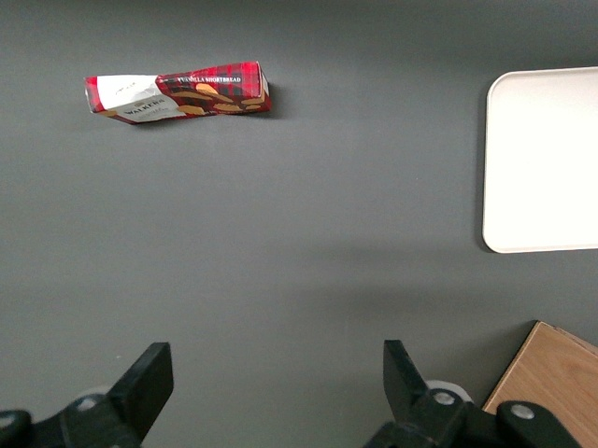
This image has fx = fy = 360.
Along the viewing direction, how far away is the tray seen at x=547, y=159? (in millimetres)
Approximately 540 mm.
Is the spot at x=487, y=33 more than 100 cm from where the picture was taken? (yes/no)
No.
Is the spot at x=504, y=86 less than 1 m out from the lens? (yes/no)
Yes.
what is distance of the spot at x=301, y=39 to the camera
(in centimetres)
Approximately 52 cm.
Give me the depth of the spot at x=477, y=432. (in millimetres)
Approximately 97 mm.
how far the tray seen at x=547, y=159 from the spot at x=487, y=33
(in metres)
Approximately 0.20 m.
